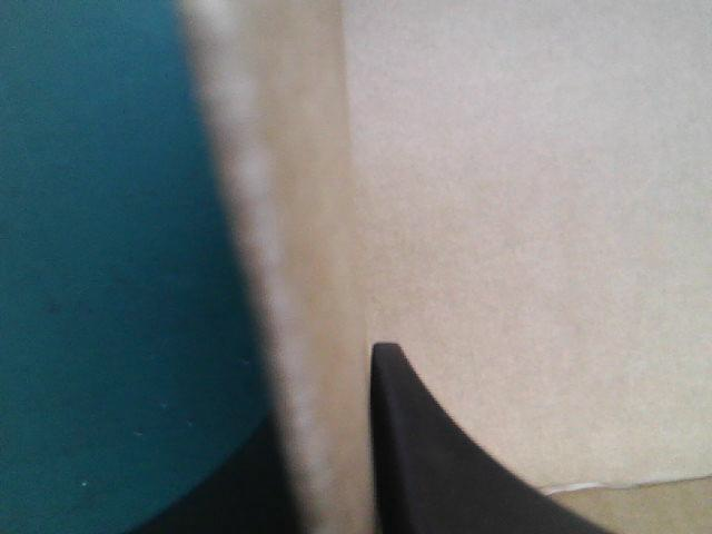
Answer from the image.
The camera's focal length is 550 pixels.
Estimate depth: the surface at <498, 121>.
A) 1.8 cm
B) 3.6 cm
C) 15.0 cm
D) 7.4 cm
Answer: C) 15.0 cm
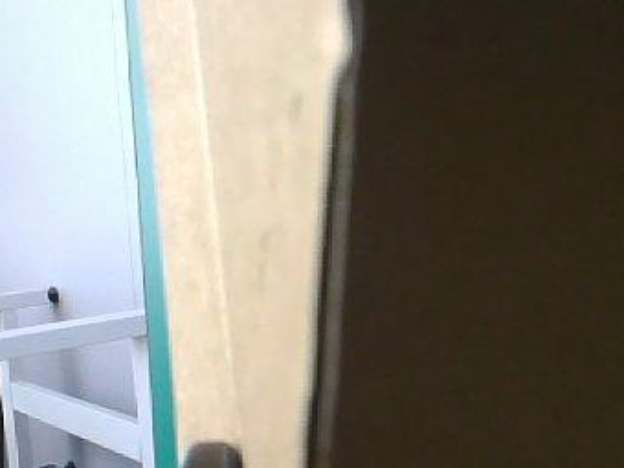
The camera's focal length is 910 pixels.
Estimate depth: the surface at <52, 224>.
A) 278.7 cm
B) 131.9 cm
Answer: A) 278.7 cm
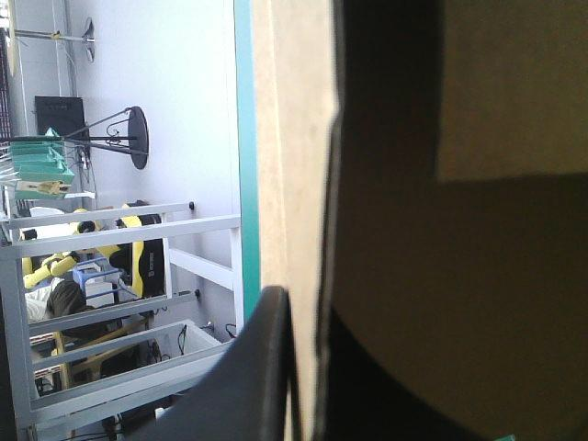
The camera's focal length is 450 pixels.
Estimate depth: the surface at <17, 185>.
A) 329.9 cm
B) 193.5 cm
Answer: A) 329.9 cm
